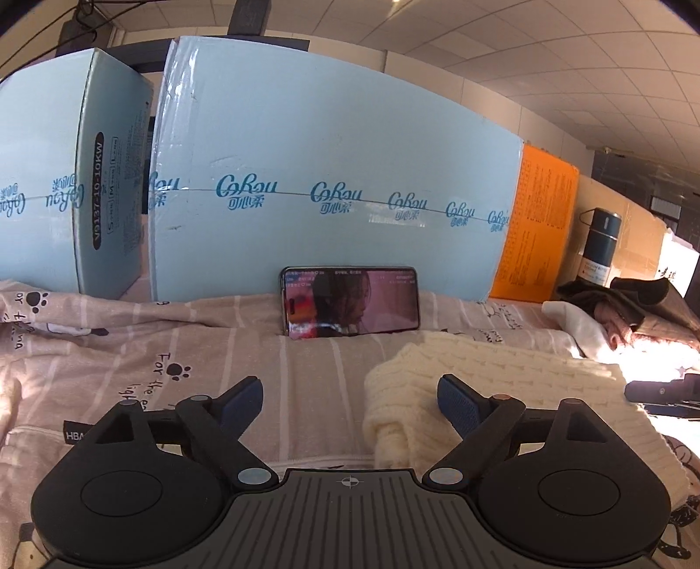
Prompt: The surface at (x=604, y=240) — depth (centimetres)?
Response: Maybe 46.8cm.

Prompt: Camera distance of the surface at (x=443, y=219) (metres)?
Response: Around 0.373m.

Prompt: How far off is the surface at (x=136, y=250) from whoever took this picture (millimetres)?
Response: Close to 362mm.

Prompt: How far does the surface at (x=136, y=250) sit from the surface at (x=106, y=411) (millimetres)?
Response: My estimate is 278mm.

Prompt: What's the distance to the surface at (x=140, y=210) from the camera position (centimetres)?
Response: The depth is 35.7cm.

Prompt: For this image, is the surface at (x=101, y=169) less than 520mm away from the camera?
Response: Yes.

